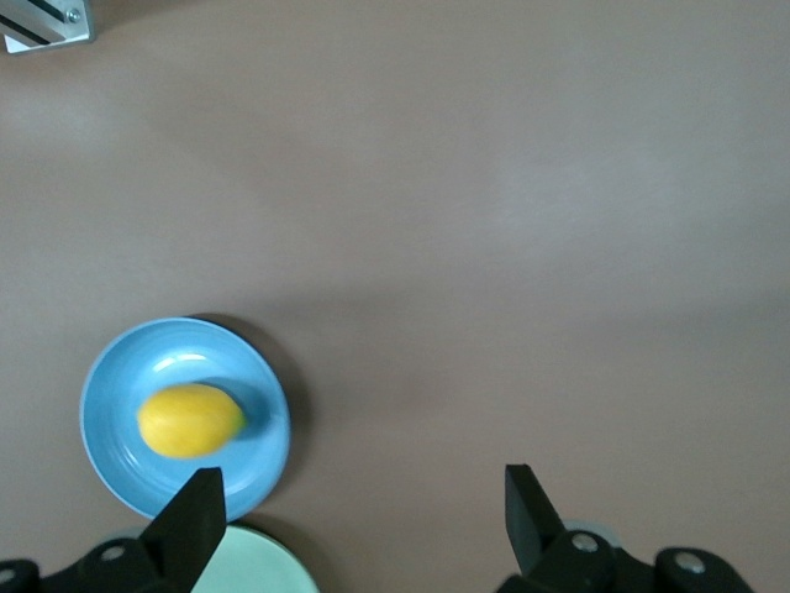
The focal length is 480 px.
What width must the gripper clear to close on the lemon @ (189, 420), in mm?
Roughly 83 millimetres.

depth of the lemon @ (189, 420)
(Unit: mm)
Roughly 400 millimetres from the viewpoint.

